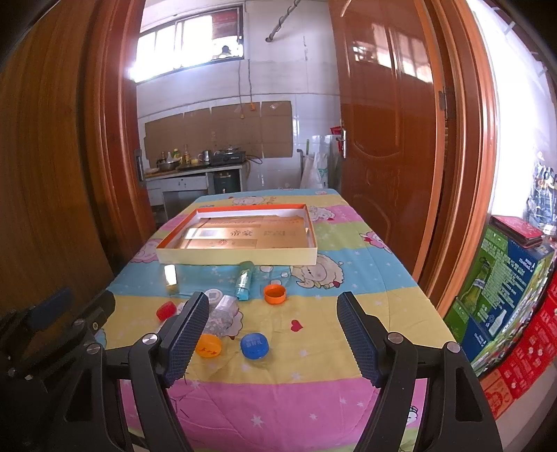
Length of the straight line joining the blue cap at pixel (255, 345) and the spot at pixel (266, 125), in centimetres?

roughly 236.9 cm

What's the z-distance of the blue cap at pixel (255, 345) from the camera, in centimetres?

roughly 20.4 cm

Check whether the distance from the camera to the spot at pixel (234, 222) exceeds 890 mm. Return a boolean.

false

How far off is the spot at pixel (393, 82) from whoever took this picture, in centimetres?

roughly 54.4 cm

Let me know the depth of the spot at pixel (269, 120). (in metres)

roughly 2.119 m

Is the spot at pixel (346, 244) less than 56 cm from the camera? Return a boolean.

true

